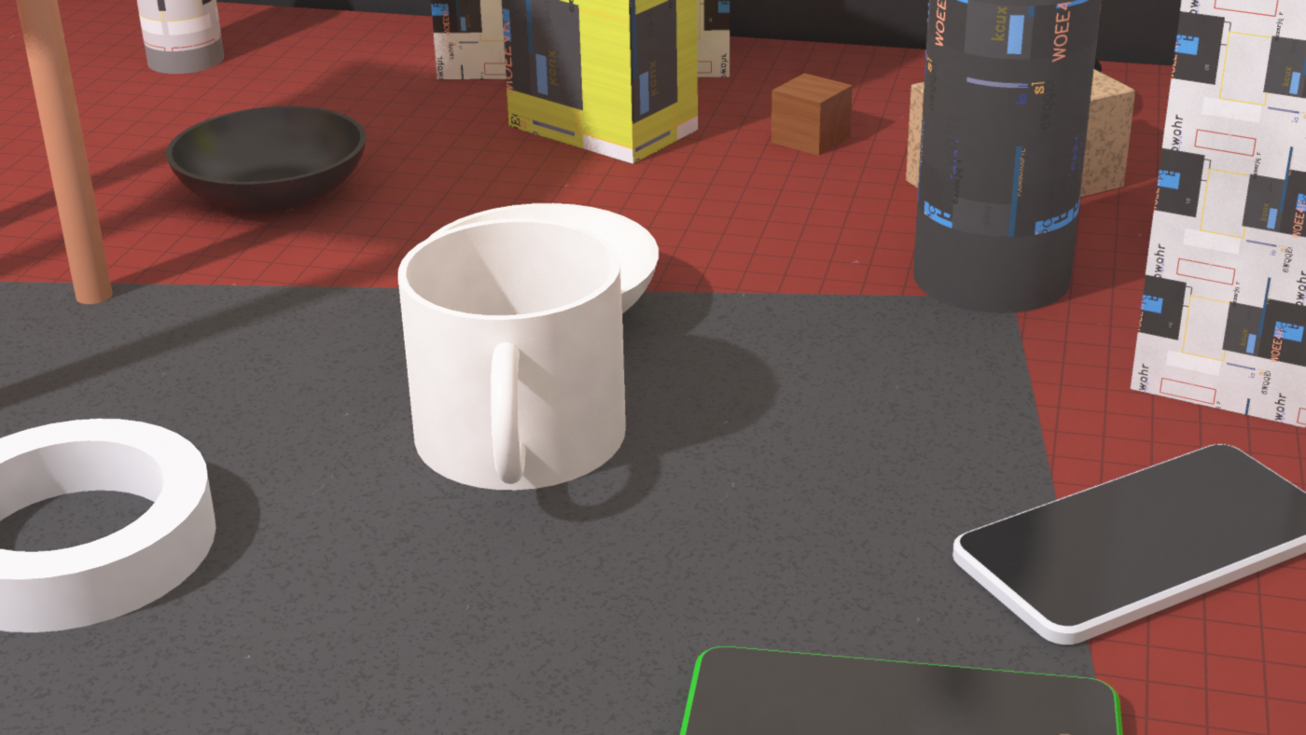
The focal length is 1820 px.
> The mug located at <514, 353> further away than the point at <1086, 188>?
no
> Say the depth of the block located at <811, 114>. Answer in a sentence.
The block located at <811, 114> lies at roughly 1012 millimeters from the camera.
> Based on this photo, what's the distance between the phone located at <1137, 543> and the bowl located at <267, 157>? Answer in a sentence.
Measured in 3D, the distance from the phone located at <1137, 543> to the bowl located at <267, 157> is 550 millimeters.
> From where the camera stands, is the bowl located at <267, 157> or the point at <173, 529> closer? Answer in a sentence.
In this photo, of the bowl located at <267, 157> and the point at <173, 529>, the one closer to the camera is the point at <173, 529>.
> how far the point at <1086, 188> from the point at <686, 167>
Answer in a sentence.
The distance separating the point at <1086, 188> and the point at <686, 167> is roughly 217 millimeters.
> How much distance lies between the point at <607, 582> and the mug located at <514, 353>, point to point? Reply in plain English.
Straight-line distance, the point at <607, 582> to the mug located at <514, 353>: 94 millimeters.
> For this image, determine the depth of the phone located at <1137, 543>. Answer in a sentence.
The phone located at <1137, 543> lies at roughly 682 millimeters from the camera.
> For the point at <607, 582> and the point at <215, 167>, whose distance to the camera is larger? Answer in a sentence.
When the point at <607, 582> and the point at <215, 167> are compared by camera distance, the farther is the point at <215, 167>.
